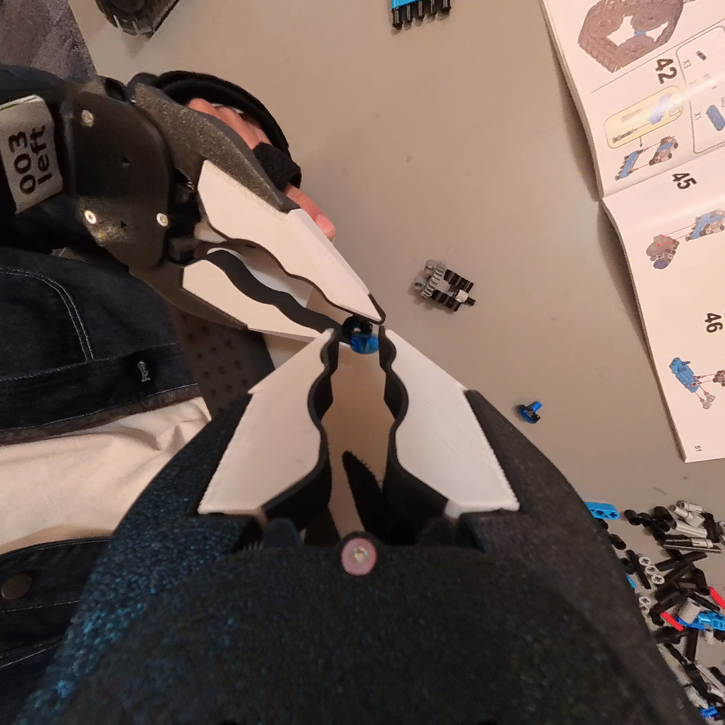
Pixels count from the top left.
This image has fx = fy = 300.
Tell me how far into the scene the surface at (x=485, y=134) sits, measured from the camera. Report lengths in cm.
Close to 20.8 cm.
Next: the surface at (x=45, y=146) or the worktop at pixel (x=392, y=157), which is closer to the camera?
The surface at (x=45, y=146) is nearer the lens.
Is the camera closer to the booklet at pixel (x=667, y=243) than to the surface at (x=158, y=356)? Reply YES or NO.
YES
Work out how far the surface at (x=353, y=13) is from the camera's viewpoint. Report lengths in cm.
22.1 cm or so.
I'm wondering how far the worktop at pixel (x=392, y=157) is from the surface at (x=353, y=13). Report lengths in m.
Best guess: 0.102 m.
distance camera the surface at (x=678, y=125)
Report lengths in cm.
About 16.6 cm from the camera.
